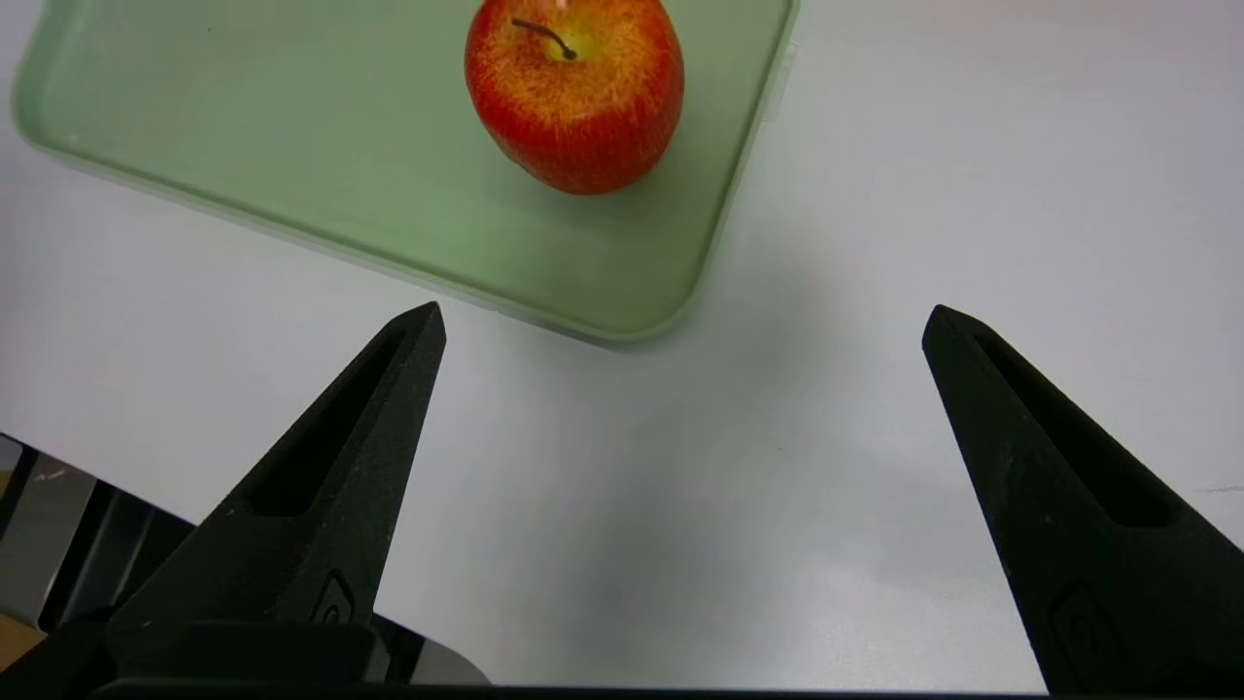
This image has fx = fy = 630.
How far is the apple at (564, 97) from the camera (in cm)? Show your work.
True size ≈ 7.4 cm
Edges: (471, 97), (682, 97)
Size in the image = 682 - 471 = 211 px
Distance from the camera = focal length · true size / size in the image = 630 · 7.4 / 211 = 22.1 cm
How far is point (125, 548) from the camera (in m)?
0.426
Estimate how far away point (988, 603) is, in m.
0.227
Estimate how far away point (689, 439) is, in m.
0.255
